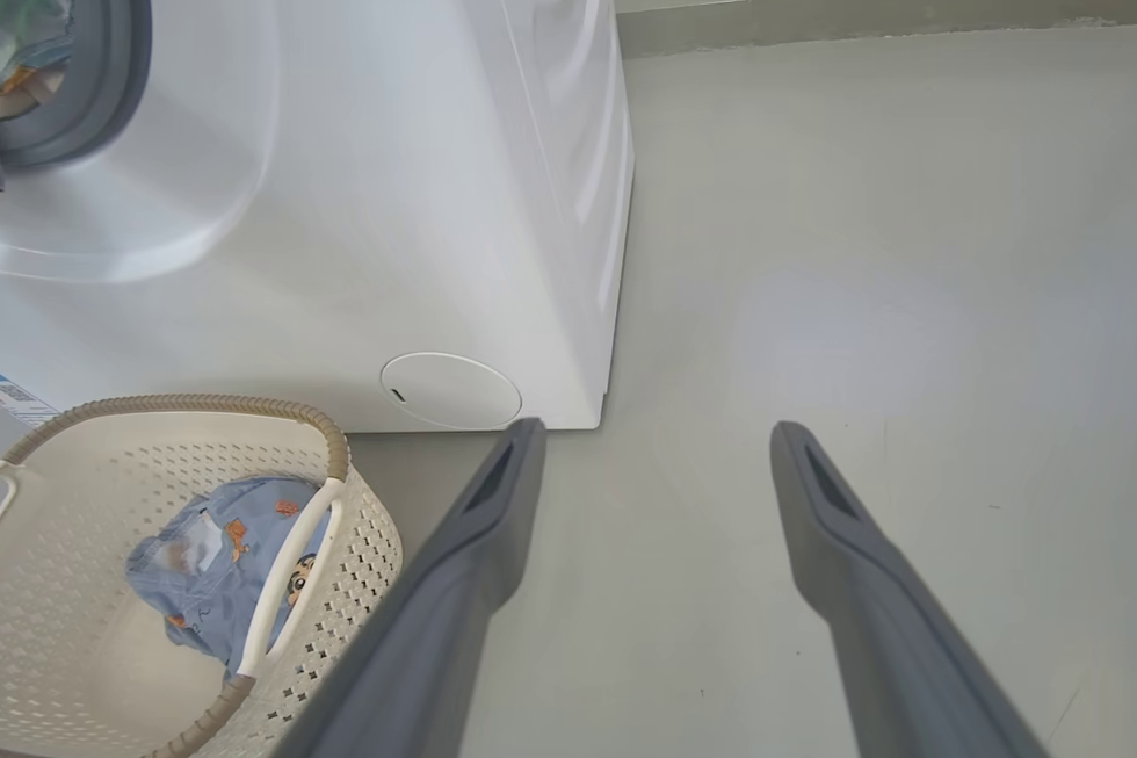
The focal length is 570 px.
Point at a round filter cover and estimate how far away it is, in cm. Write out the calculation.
Location: (451, 390)
Opposite edges: (381, 374), (519, 408)
Apparent span = sqrt((519 - 381)^2 + (408 - 374)^2) = 142 px
Actual span: about 10.7 cm
Depth = focal length * actual span / apparent span = 570 * 10.7 / 142 = 43.0 cm
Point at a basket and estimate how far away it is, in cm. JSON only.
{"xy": [348, 576], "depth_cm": 34.3}
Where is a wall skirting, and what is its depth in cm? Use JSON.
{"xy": [941, 2], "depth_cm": 81.5}
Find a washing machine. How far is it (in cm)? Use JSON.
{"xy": [418, 158], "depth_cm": 27.5}
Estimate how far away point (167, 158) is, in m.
0.304
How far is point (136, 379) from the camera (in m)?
0.450
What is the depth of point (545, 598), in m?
0.409
